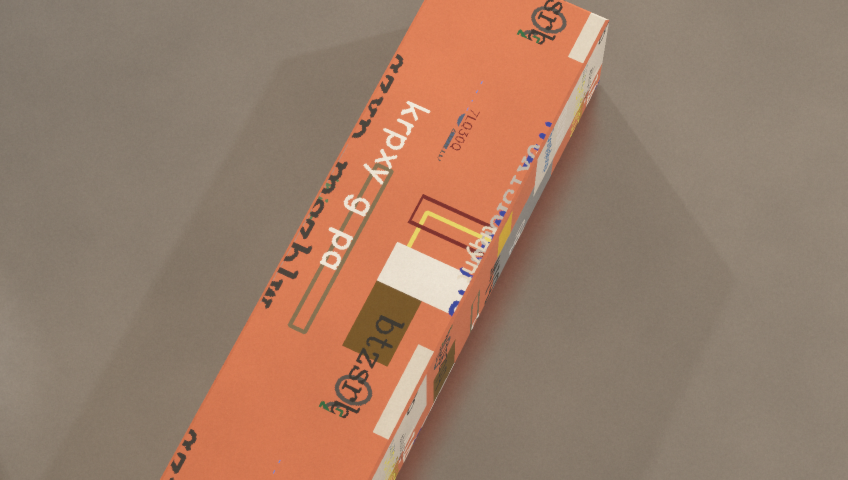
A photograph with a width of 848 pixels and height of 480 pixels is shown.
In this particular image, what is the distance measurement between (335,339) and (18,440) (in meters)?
0.10

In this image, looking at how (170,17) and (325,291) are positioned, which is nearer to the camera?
(325,291)

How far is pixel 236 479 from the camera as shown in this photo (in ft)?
1.88

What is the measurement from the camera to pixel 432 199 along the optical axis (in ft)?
1.97

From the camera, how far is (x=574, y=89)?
0.61 meters

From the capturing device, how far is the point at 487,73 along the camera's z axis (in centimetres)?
61.3

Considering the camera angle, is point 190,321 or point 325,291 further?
point 190,321

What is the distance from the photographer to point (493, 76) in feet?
2.01

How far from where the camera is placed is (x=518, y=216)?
0.62 m

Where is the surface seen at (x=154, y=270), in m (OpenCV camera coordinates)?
(-0.073, 0.008, 0.634)

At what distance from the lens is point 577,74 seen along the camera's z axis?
2.010 feet

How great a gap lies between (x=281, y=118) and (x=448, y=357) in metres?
0.09

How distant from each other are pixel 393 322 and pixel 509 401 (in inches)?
1.98

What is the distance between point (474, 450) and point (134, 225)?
0.11 meters

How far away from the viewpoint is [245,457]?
1.883 ft

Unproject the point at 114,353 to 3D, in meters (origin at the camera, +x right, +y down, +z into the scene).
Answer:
(-0.083, 0.031, 0.625)

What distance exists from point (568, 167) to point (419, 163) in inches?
2.32

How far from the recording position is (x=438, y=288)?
0.59 m

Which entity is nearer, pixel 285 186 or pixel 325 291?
pixel 325 291

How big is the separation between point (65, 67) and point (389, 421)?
0.15m

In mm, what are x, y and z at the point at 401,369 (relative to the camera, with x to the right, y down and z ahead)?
(-6, 32, 582)
